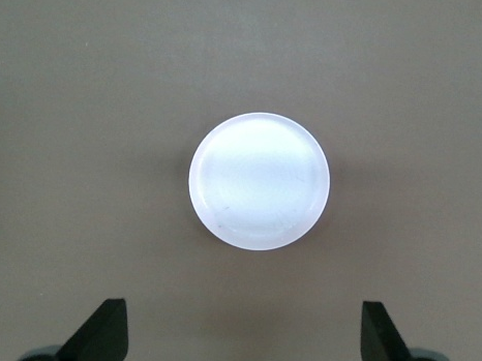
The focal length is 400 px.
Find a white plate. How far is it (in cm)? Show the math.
Pixel: (259, 171)
Edge pixels: (189, 181), (329, 181)
Span in the image = 329 - 189 = 140 px
True span ~ 18.4 cm
Depth = focal length * true span / span in the image = 400 * 18.4 / 140 = 52.6 cm
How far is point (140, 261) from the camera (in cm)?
55.5
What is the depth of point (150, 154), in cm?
53.3
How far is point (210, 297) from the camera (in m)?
0.57
